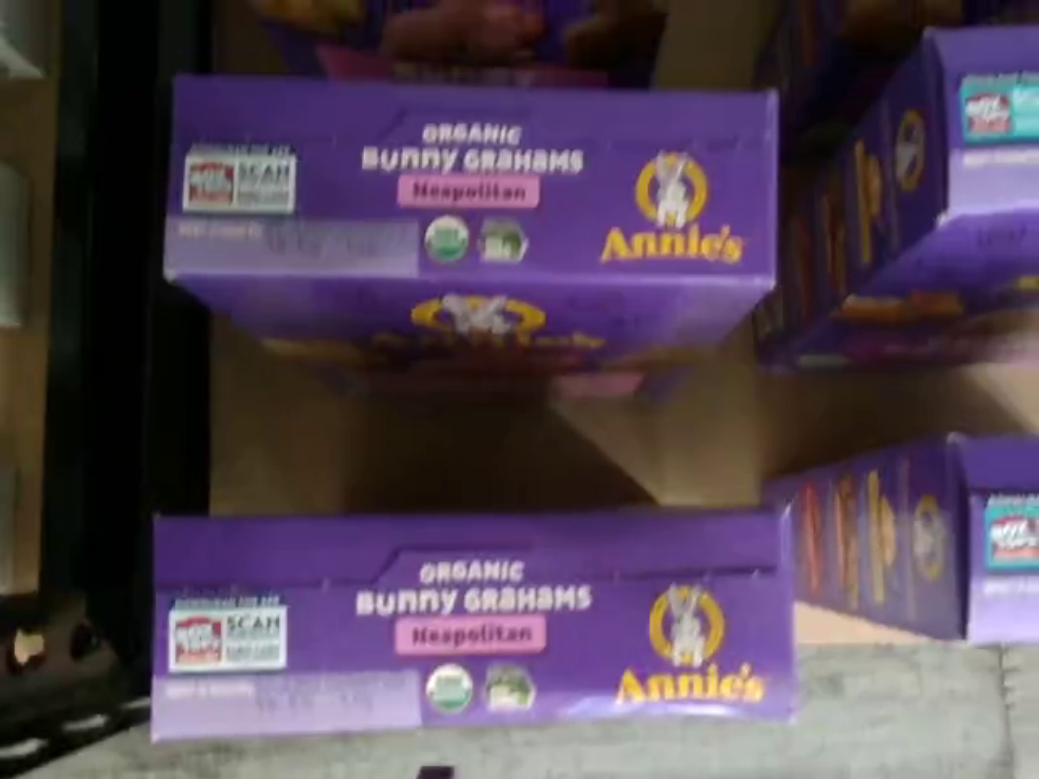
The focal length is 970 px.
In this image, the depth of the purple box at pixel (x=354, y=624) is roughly 0.205 m.
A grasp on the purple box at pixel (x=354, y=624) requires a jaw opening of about 0.043 m.
